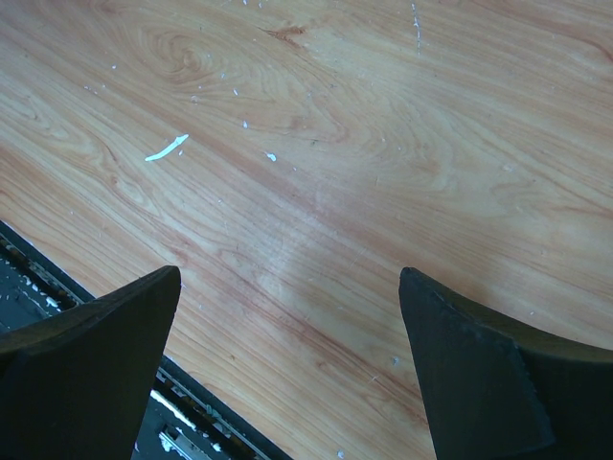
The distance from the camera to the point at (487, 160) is 17.8 cm.
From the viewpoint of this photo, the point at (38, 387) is 7.1 cm away.
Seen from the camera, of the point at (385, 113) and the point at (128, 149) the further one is the point at (128, 149).
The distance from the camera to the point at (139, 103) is 24.1 cm.
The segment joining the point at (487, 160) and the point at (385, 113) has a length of 5.5 cm.
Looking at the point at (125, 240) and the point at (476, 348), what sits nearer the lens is the point at (476, 348).
